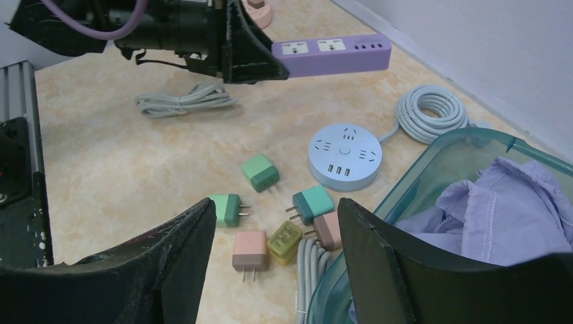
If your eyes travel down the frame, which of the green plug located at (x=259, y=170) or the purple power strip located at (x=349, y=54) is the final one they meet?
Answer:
The green plug.
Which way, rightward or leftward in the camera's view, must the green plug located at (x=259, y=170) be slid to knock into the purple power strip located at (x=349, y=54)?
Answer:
Rightward.
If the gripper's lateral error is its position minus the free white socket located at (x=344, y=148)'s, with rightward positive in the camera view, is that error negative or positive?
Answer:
Negative.
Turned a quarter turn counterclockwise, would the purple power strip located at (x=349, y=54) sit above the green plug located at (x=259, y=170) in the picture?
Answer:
Yes.
